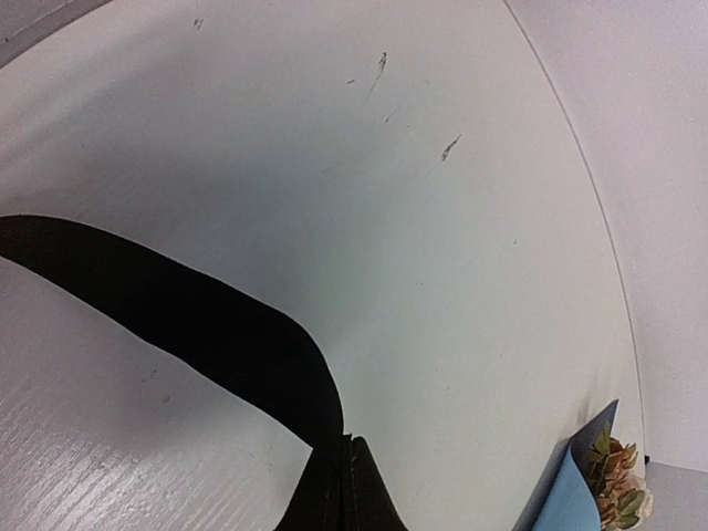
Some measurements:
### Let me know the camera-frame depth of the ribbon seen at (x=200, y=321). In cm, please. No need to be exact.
13

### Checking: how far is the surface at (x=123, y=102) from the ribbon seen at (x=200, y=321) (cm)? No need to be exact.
9

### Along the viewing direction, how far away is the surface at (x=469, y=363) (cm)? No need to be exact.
21

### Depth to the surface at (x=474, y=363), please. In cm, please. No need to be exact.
21

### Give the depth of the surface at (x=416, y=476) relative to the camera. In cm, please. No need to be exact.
19

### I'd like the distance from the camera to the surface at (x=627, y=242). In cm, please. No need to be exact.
39

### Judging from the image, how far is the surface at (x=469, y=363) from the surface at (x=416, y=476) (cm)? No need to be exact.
7

